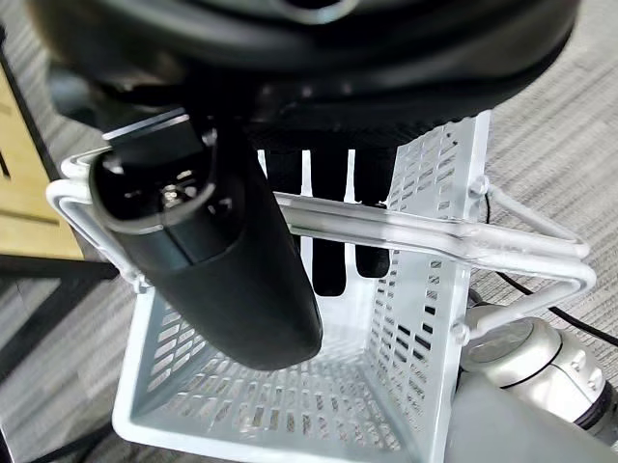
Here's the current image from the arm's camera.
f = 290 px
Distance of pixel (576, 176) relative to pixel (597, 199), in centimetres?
About 5.8 centimetres

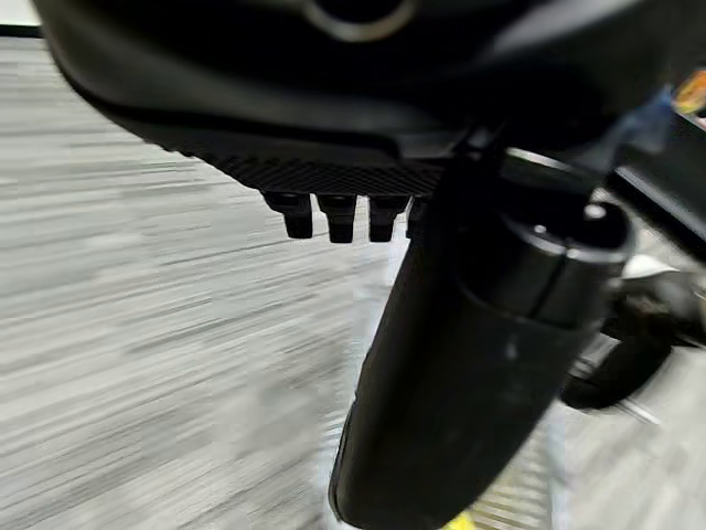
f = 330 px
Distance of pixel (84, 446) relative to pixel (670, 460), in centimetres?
About 132.4 centimetres

